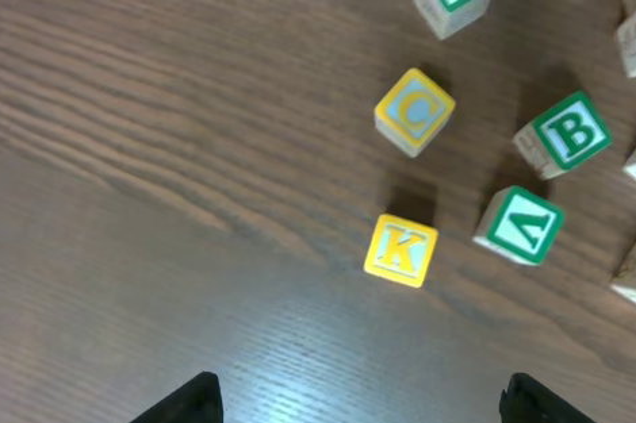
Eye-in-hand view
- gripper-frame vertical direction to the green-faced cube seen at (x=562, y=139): up
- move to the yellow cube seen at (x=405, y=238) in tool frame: right: 0.9 inches; down: 0.8 inches; forward: 4.9 inches
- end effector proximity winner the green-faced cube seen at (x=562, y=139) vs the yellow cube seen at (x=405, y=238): the yellow cube
